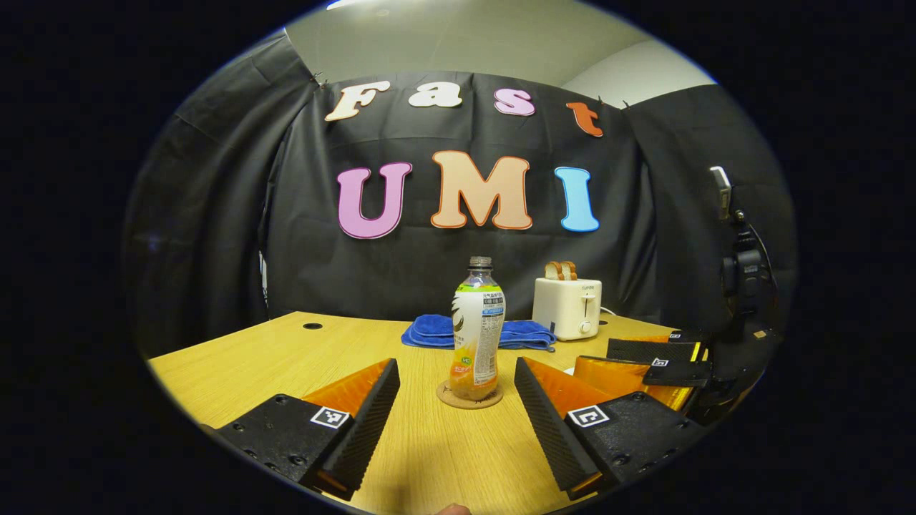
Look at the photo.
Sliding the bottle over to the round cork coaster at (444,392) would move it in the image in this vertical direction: down.
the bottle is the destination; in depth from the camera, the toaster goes closer
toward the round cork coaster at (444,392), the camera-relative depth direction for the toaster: closer
